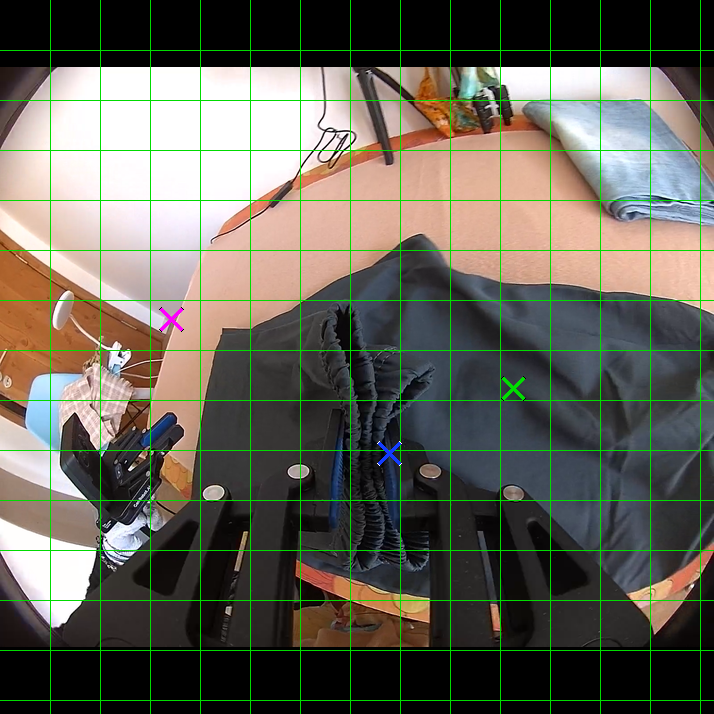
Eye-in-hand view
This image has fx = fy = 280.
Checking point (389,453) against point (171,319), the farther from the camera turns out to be point (171,319).
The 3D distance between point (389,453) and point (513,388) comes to 122 mm.
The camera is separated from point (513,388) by 165 mm.
